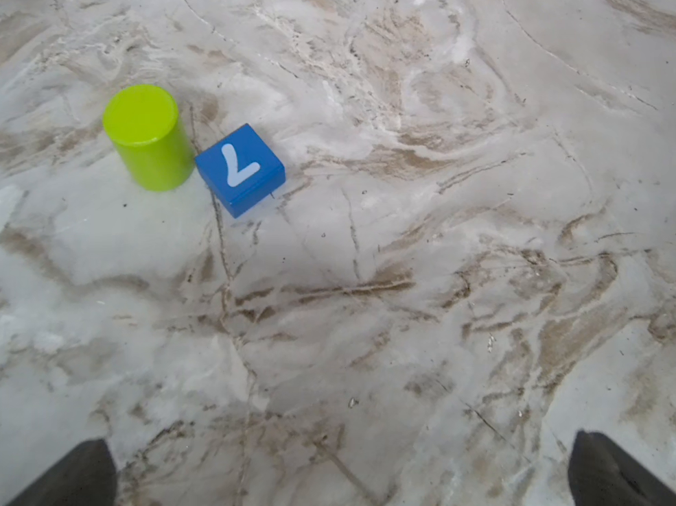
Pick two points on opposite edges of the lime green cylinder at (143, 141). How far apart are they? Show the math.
Physical size ≈ 2.7 cm
Edge pixels: (119, 154), (179, 124)
Apparent size = √((179 - 119)² + (154 - 124)²) = 67 px
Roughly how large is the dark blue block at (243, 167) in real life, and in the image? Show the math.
Physical size ≈ 3.1 cm
Edge pixels: (212, 190), (269, 148)
Apparent size = √((269 - 212)² + (190 - 148)²) = 71 px
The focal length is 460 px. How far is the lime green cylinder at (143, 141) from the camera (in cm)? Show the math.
Depth = focal length · physical size / apparent size = 460 · 2.7 / 67 = 18.5 cm
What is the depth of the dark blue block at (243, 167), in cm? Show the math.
Depth = focal length · physical size / apparent size = 460 · 3.1 / 71 = 20.1 cm
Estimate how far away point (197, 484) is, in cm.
17.1
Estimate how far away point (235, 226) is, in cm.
21.4
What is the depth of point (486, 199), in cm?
23.1
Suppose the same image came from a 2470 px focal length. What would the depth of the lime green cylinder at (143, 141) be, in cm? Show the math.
Depth = focal length · physical size / apparent size = 2470 · 2.7 / 67 = 99.5 cm
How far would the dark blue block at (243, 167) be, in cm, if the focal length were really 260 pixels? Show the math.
Depth = focal length · physical size / apparent size = 260 · 3.1 / 71 = 11.4 cm
